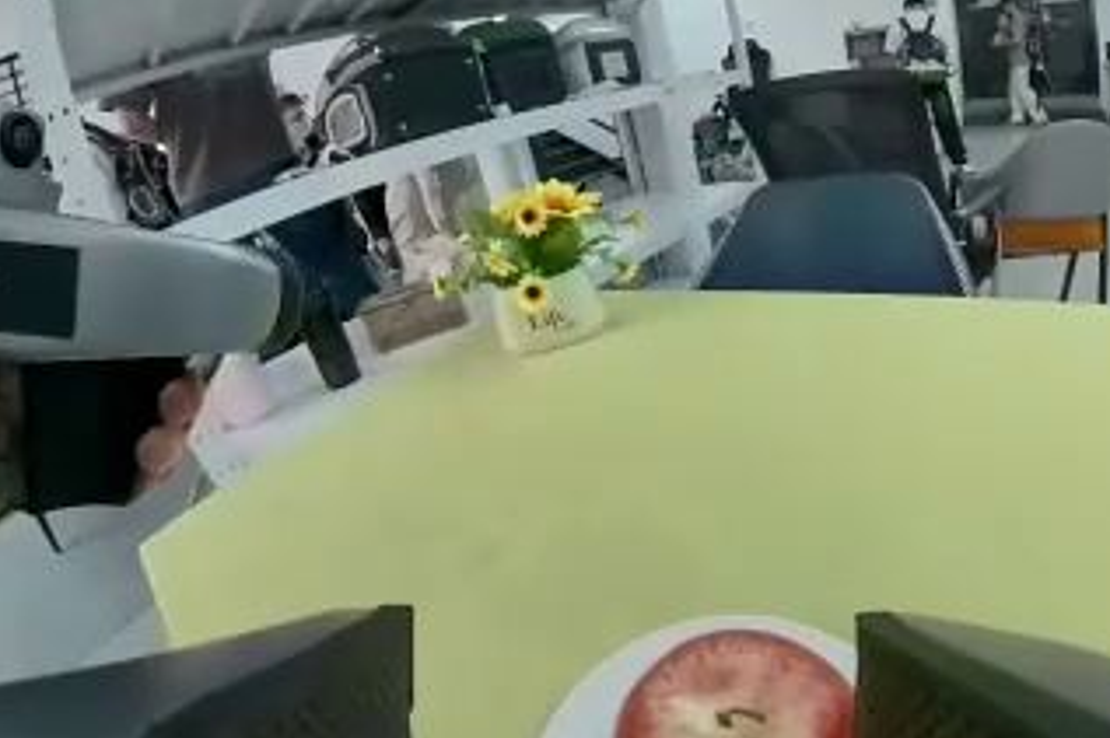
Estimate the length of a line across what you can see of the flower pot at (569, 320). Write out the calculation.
Real size ≈ 11.9 cm
Opposite edges: (497, 327), (602, 299)
Size in the image = √((602 − 497)² + (327 − 299)²) = 109 px
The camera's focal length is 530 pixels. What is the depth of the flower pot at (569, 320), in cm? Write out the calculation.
Distance = focal length × real size ÷ size in the image = 530 × 11.9 ÷ 109 = 57.9 cm
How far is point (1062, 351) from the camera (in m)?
0.347
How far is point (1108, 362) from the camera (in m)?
0.319
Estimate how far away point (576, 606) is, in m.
0.267
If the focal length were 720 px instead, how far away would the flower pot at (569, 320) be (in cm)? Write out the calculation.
Distance = focal length × real size ÷ size in the image = 720 × 11.9 ÷ 109 = 78.6 cm
